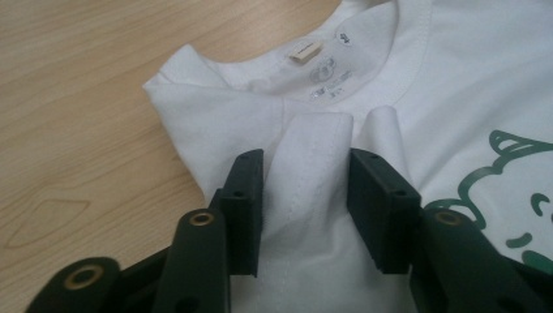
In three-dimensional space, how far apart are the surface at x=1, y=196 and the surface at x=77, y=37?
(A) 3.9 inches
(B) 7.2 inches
(A) 3.9 inches
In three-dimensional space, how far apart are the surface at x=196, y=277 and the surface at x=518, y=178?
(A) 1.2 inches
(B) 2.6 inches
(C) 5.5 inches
(C) 5.5 inches
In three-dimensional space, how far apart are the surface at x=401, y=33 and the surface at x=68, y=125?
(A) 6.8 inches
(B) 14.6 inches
(A) 6.8 inches
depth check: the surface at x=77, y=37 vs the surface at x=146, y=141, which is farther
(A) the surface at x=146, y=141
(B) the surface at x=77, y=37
(B) the surface at x=77, y=37
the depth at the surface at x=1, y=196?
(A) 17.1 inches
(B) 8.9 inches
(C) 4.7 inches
(C) 4.7 inches
